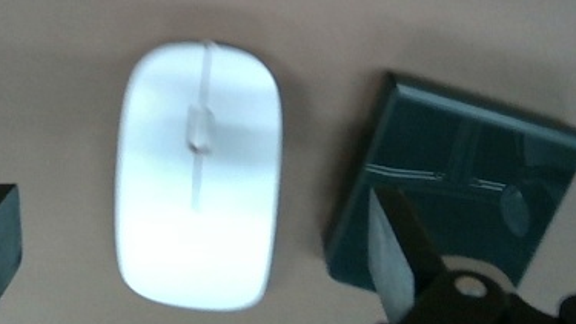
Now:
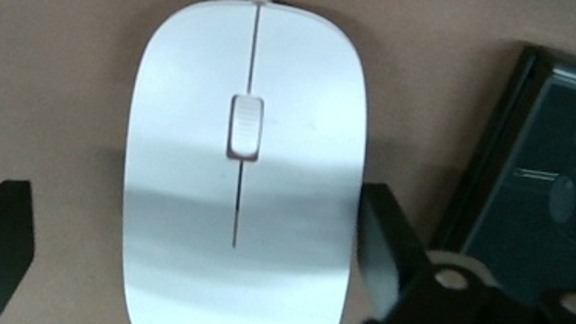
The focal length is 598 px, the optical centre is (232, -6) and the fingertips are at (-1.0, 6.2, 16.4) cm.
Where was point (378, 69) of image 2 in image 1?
[290, 89]
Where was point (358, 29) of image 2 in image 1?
[276, 63]
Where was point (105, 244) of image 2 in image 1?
[97, 215]
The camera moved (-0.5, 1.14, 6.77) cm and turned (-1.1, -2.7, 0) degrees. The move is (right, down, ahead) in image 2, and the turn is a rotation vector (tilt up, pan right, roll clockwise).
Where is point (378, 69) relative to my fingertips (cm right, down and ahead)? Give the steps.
In image 1: (290, 89)
Lens distortion: small
Without the rotation = (290, 89) rotated by (1.1, 2.7, 0) degrees = (318, 78)
Parallax in x = 318 − 378 = -60 px
Pixels from centre = 318 − 232 = 86 px
Depth = (focal length × move right − pixels from centre × move ahead) ÷ parallax = (598 × (-0.5) − 86 × 6.77) ÷ (-60) = (-299 − 582.22) ÷ (-60) = -881.22 ÷ (-60) = 14.7 cm
Right of the camera = (x − centre x) × depth ÷ focal length = (378 − 232) × 14.7 ÷ 598 = 3.6 cm
Down from the camera = (y − centre y) × depth ÷ focal length = (69 − (-6)) × 14.7 ÷ 598 = 1.8 cm
Offset = (right, down, depth) − fingertips = (3.6, 1.8, 14.7) − (-1.0, 6.2, 16.4) = (4.6, -4.4, -1.7) cm
Would the fingertips close on that exact spot? no
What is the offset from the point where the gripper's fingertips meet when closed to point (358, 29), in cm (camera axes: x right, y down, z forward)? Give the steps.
In image 1: (276, 63)
Lens distortion: small
Without the rotation = (276, 63) rotated by (1.1, 2.7, 0) degrees = (304, 52)
Parallax in x = 304 − 358 = -54 px
Pixels from centre = 304 − 232 = 72 px
Depth = (focal length × move right − pixels from centre × move ahead) ÷ parallax = (598 × (-0.5) − 72 × 6.77) ÷ (-54) = (-299 − 487.44) ÷ (-54) = -786.44 ÷ (-54) = 14.6 cm
Right of the camera = (x − centre x) × depth ÷ focal length = (358 − 232) × 14.6 ÷ 598 = 3.1 cm
Down from the camera = (y − centre y) × depth ÷ focal length = (29 − (-6)) × 14.6 ÷ 598 = 0.9 cm
Offset = (right, down, depth) − fingertips = (3.1, 0.9, 14.6) − (-1.0, 6.2, 16.4) = (4.1, -5.3, -1.8) cm
Would the fingertips close on that exact spot? no
